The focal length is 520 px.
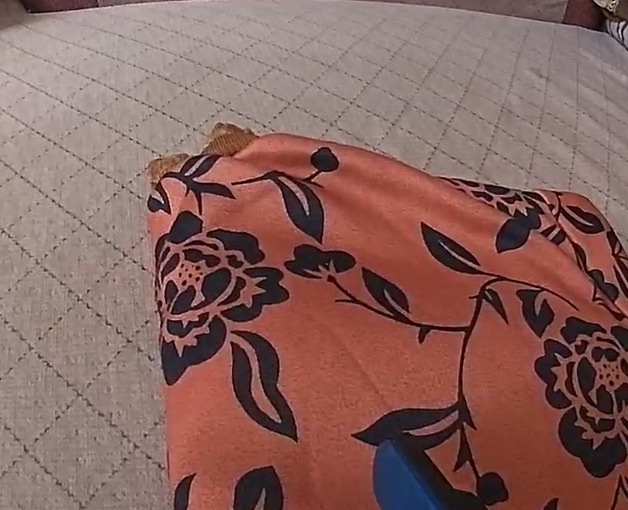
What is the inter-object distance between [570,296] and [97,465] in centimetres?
21.4

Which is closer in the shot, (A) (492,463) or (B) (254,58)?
(A) (492,463)

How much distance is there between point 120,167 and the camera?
0.295 metres

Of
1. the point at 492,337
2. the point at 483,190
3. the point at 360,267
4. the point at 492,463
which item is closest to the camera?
the point at 492,463

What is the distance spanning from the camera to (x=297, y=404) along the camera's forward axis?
5.81 inches

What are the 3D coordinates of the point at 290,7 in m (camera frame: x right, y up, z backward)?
(-0.011, 0.254, -0.492)

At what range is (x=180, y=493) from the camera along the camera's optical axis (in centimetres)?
14.1

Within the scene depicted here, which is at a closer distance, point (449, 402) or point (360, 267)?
point (449, 402)

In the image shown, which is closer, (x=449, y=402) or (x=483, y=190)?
(x=449, y=402)

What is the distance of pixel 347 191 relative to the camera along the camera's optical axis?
0.225 m

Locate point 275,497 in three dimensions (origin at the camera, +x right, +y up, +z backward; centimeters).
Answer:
(-0.8, -6.5, -12.9)

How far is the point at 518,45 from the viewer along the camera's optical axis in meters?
0.515

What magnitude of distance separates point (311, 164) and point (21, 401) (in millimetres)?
165

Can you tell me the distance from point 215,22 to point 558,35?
0.442 m

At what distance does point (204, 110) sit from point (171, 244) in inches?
6.77

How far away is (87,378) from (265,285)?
9.4 cm

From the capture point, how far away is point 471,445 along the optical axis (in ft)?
0.489

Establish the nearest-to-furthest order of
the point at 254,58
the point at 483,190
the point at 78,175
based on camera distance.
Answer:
the point at 483,190
the point at 78,175
the point at 254,58

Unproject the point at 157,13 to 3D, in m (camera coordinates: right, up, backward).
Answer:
(-0.141, 0.242, -0.454)

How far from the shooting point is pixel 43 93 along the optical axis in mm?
341

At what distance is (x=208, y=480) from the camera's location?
13.5cm

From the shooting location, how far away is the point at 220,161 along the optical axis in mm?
216

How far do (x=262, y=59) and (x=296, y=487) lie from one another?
1.147ft
